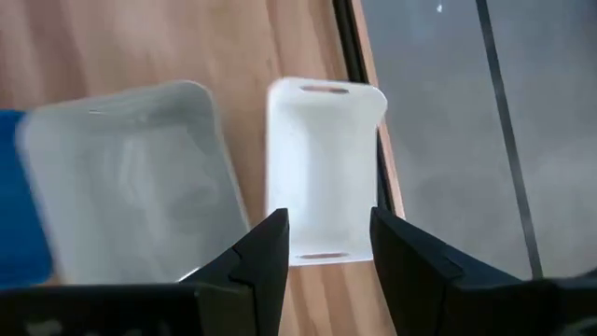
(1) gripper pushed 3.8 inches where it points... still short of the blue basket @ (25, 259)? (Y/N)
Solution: Y
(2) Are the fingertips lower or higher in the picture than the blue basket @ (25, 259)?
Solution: Higher
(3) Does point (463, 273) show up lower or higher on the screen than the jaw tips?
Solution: Lower
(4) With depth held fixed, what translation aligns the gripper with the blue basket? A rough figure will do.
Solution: Left: 12 inches / down: 5 inches
